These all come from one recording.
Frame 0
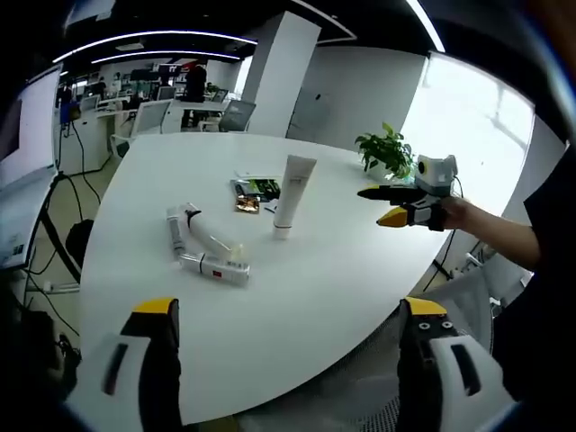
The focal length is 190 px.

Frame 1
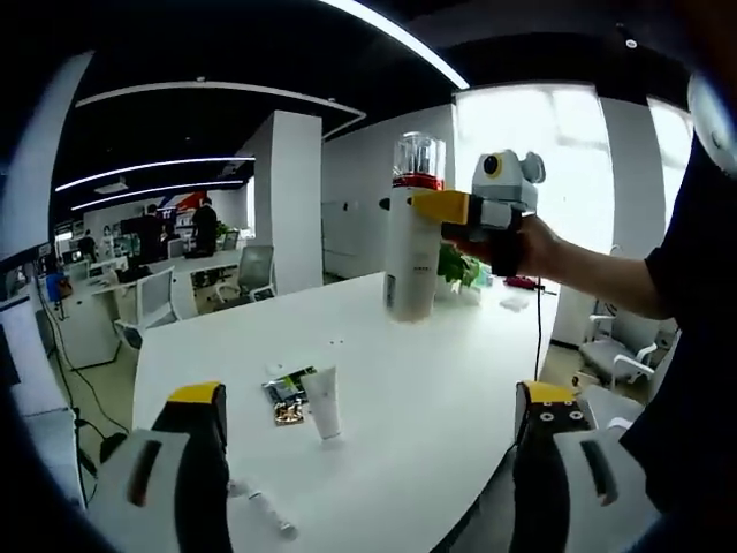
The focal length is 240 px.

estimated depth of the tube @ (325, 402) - 351 millimetres.
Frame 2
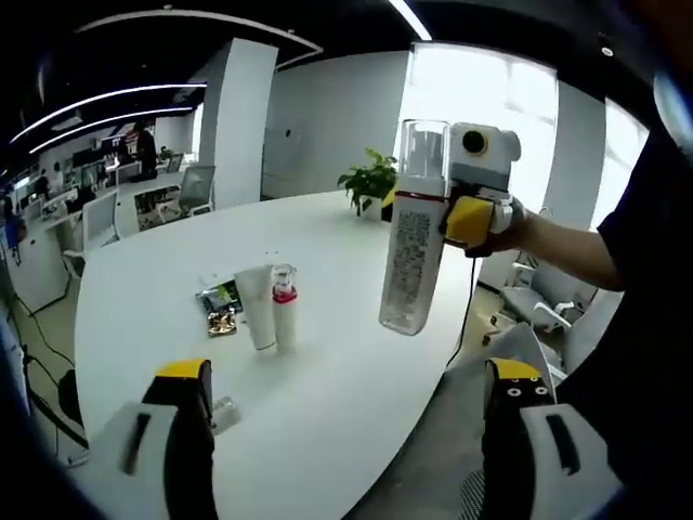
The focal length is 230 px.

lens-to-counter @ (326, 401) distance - 316 millimetres.
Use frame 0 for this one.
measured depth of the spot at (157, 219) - 349 millimetres.
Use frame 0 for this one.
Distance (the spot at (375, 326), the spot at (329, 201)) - 442 millimetres.
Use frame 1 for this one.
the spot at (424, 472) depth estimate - 315 millimetres.
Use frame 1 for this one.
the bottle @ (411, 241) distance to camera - 185 millimetres.
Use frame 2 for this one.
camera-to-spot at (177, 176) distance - 2111 millimetres.
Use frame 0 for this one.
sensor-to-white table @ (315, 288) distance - 336 millimetres.
